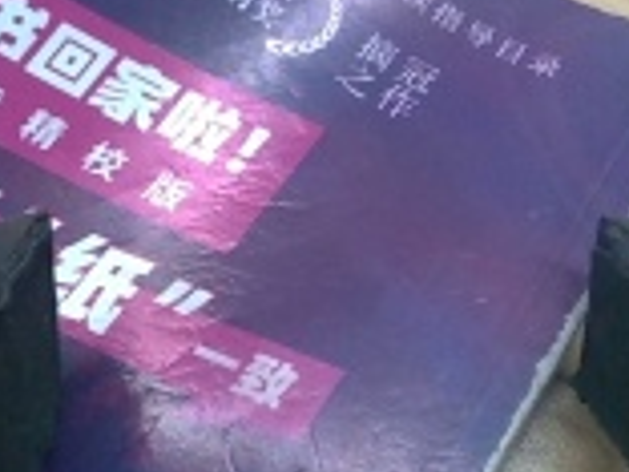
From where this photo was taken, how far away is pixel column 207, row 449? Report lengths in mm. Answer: About 98 mm.
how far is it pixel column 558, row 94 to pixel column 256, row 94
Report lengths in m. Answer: About 0.042 m.
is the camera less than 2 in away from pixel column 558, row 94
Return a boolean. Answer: False
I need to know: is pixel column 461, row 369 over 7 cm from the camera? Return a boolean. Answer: True
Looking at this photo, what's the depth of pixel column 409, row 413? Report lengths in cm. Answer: About 10.0 cm.
